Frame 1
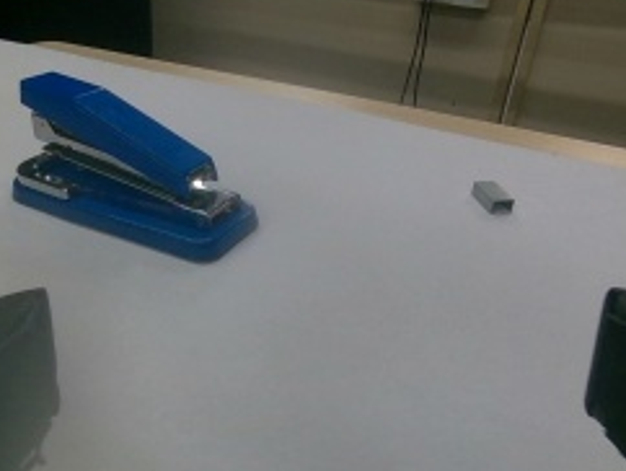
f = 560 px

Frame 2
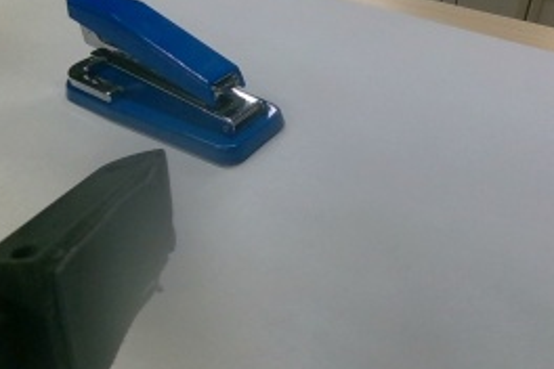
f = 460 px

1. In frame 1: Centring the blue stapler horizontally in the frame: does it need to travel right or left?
right
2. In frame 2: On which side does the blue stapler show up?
left
